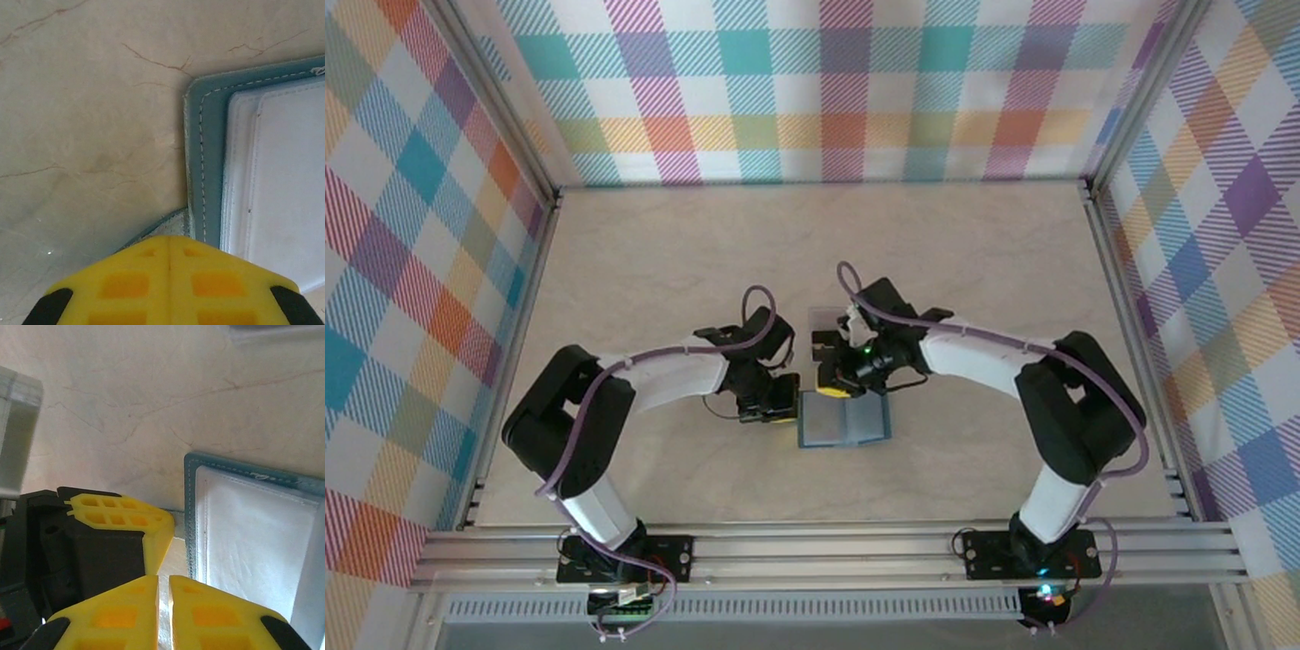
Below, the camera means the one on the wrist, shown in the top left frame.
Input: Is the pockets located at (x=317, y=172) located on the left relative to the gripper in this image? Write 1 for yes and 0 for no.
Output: 0
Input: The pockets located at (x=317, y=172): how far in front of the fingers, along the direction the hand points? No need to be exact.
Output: Looks like 2 cm.
